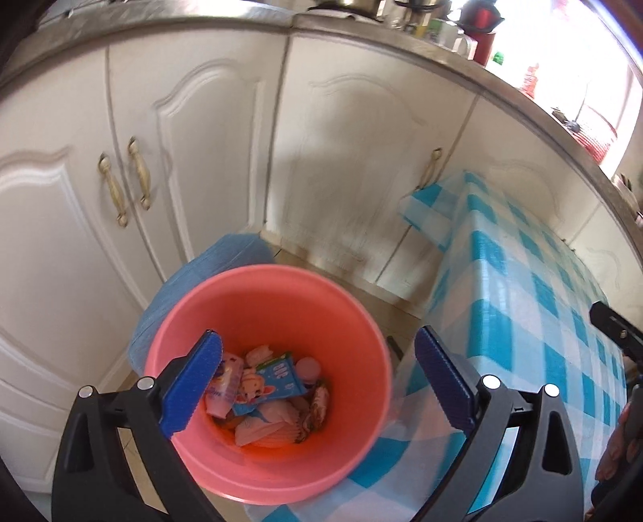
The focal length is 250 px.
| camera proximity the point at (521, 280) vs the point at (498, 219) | The point at (521, 280) |
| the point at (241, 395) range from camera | 0.299 m |
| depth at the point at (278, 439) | 0.284 m |
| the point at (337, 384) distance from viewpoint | 0.296 m |
